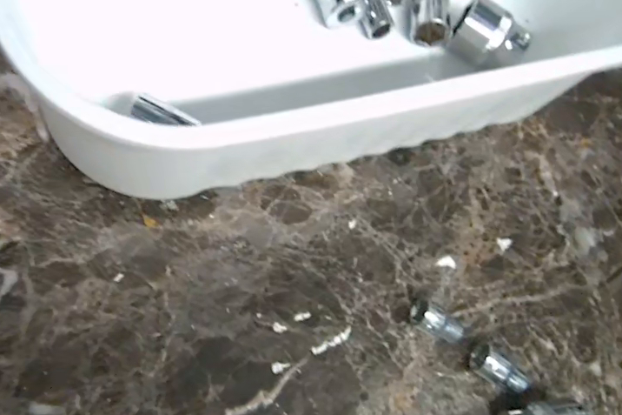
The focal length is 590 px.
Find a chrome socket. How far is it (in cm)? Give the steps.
Pixel: (490, 37)
Edges: (460, 19), (517, 54)
Apparent span = sqrt((517 - 460)^2 + (54 - 19)^2) = 67 px
Actual span: about 2.8 cm
Depth = focal length * actual span / apparent span = 590 * 2.8 / 67 = 24.7 cm
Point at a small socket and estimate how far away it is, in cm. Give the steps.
Pixel: (490, 364)
Edges: (470, 351), (530, 388)
Apparent span = sqrt((530 - 470)^2 + (388 - 351)^2) = 70 px
Actual span: about 2.4 cm
Depth = focal length * actual span / apparent span = 590 * 2.4 / 70 = 20.2 cm
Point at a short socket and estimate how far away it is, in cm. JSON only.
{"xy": [432, 8], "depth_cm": 24.7}
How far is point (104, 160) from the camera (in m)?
0.171
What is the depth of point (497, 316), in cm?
23.0
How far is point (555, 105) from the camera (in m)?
0.273
